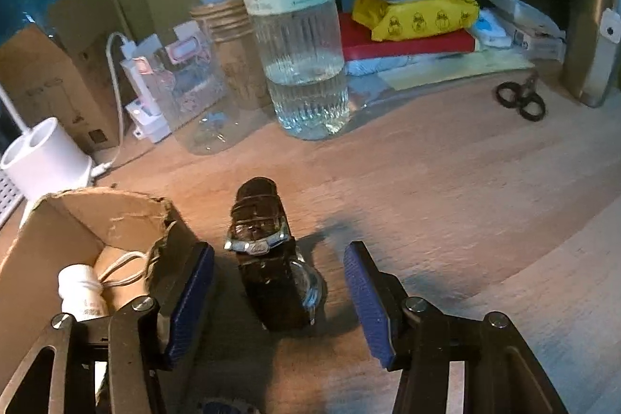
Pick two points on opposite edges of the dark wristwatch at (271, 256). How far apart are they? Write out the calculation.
Real size ≈ 2.6 cm
Edge pixels: (239, 273), (296, 244)
Size in pixels = √((296 − 239)² + (273 − 244)²) = 64 px
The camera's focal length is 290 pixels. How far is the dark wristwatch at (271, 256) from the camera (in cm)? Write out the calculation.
Distance = focal length × real size / size in pixels = 290 × 2.6 / 64 = 11.8 cm
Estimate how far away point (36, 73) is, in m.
0.211
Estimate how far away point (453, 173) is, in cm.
17.8
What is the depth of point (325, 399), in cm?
10.7
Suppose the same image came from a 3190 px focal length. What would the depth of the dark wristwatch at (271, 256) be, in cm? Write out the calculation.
Distance = focal length × real size / size in pixels = 3190 × 2.6 / 64 = 129.6 cm
